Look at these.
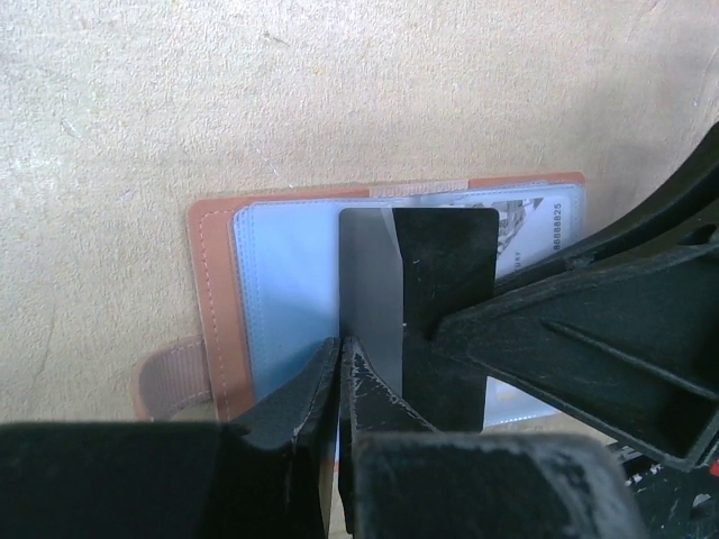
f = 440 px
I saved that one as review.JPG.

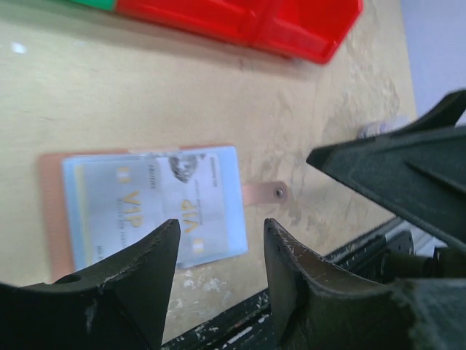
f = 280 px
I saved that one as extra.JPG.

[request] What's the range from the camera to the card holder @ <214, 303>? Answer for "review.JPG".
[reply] Around 136 mm.
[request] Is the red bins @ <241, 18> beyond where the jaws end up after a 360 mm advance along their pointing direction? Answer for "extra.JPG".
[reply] Nope.
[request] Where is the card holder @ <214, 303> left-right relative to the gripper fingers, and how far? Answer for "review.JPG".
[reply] 39 mm to the left.
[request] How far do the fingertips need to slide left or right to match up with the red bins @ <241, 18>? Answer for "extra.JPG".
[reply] 13 mm to the right.
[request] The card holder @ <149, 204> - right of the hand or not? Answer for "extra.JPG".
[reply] Nope.
